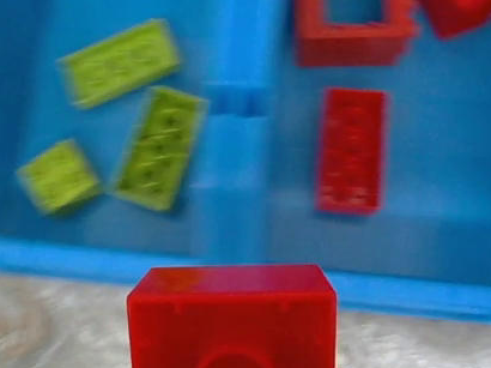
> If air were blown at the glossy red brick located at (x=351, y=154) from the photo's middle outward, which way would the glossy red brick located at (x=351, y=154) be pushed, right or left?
right
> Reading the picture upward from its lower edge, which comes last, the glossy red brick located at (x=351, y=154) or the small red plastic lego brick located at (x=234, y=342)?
the glossy red brick
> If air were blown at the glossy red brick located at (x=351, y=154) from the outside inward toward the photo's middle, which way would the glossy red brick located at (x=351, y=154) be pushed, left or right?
left
